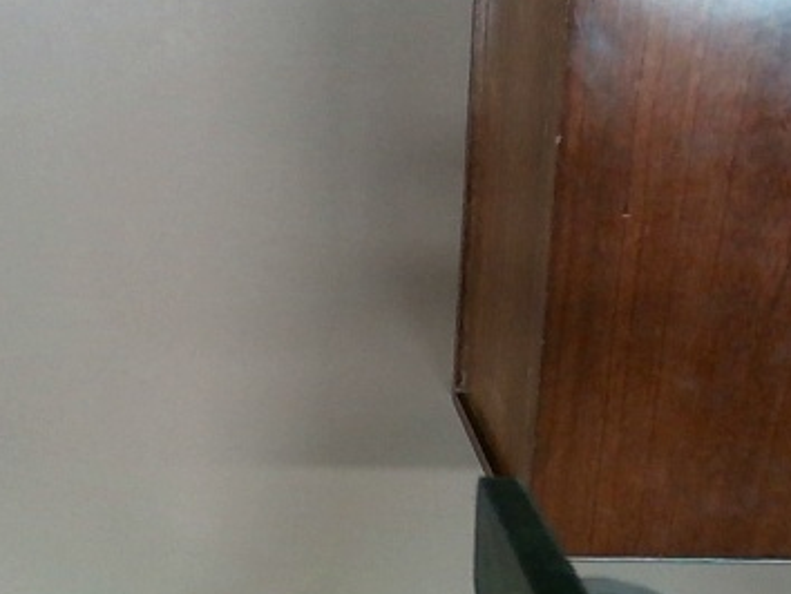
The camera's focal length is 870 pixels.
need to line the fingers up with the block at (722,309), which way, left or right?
right
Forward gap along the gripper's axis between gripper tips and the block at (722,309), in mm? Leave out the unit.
275
